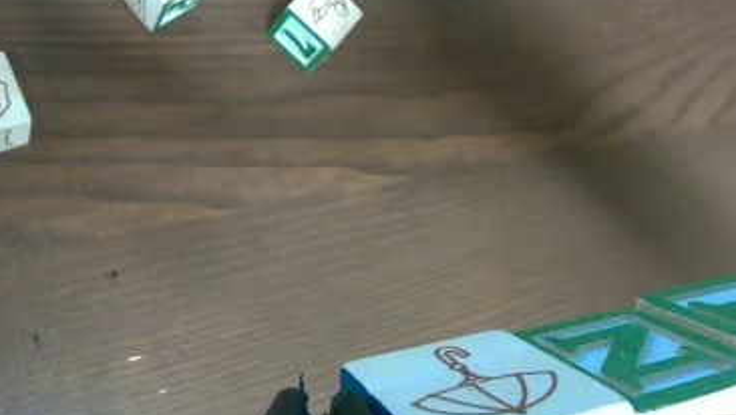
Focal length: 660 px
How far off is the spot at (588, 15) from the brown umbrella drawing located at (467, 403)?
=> 17.0 inches
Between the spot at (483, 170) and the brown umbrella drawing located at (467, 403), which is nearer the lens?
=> the brown umbrella drawing located at (467, 403)
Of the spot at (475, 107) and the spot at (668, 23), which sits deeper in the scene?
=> the spot at (668, 23)
